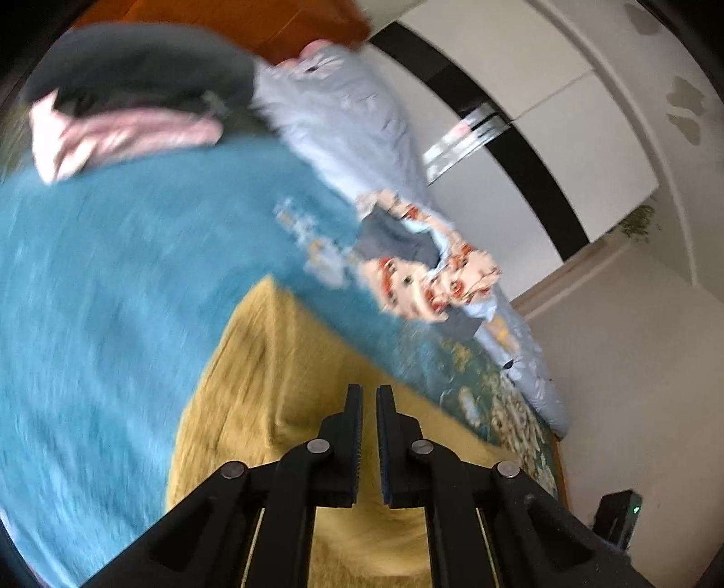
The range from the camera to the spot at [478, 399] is 52.4 cm.
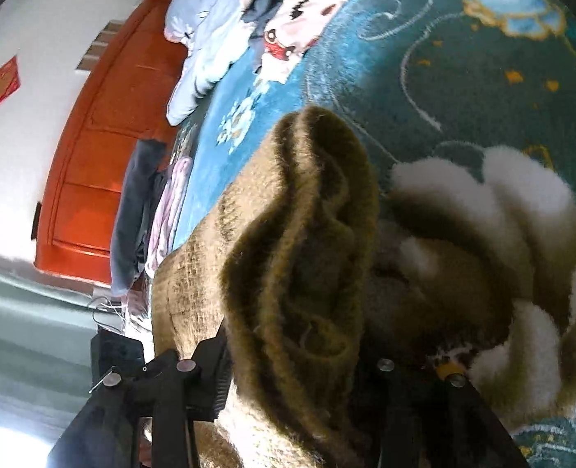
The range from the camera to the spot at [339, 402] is 7.6 cm.
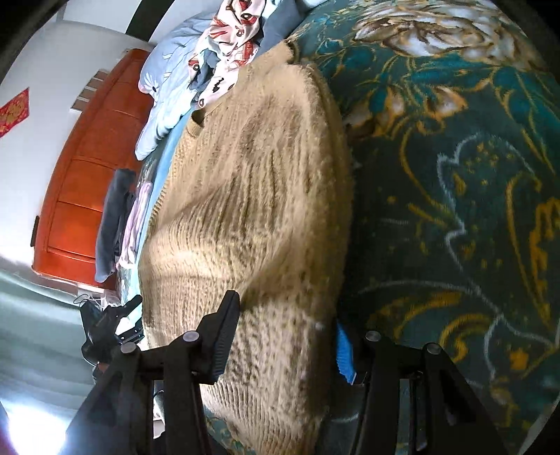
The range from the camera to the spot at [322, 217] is 10.6 cm.
